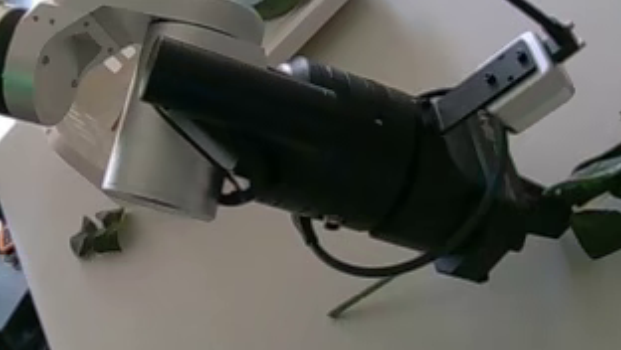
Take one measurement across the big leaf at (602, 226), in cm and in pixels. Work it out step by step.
True span ≈ 2.6 cm
Edges: (597, 212), (613, 253)
Span in pixels = √((613 - 597)² + (253 - 212)²) = 44 px
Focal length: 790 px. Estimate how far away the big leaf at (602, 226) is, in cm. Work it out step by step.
Depth = focal length × true span / span in pixels = 790 × 2.6 / 44 = 46.7 cm
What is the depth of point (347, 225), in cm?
44.0
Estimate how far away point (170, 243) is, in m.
0.746
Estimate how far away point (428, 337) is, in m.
0.515
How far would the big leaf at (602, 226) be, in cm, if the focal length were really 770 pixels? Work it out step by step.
Depth = focal length × true span / span in pixels = 770 × 2.6 / 44 = 45.5 cm
